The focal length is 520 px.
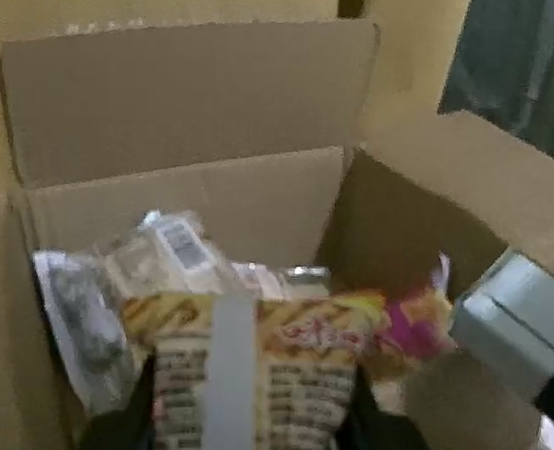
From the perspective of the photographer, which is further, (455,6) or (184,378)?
(455,6)

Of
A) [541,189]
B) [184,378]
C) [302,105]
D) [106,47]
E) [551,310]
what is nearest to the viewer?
[184,378]

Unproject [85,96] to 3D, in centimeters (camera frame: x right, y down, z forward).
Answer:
(-11.7, -8.0, 29.5)

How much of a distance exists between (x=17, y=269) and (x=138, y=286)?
0.07 meters

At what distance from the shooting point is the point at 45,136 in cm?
30.0

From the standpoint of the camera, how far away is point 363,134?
1.373 ft

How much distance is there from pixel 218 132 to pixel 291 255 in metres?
0.14

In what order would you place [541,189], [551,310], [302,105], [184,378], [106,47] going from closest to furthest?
[184,378]
[551,310]
[106,47]
[541,189]
[302,105]

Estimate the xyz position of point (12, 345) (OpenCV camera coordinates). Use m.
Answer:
(-0.111, 0.050, 0.193)

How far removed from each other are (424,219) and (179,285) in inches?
7.02

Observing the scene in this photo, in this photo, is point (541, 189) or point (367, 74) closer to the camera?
point (541, 189)

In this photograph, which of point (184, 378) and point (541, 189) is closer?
point (184, 378)

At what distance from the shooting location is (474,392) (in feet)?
0.70

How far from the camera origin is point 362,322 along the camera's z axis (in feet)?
0.35

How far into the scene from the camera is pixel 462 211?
33.1cm

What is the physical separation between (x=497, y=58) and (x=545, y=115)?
0.20m

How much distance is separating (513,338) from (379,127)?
276mm

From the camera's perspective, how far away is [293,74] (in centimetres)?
35.2

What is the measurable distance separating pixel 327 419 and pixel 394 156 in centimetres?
33.8

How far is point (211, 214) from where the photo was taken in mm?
392

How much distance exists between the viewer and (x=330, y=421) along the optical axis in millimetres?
91

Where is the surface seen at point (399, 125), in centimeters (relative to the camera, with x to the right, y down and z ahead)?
(10.4, -8.4, 42.2)

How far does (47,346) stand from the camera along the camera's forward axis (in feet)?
1.01
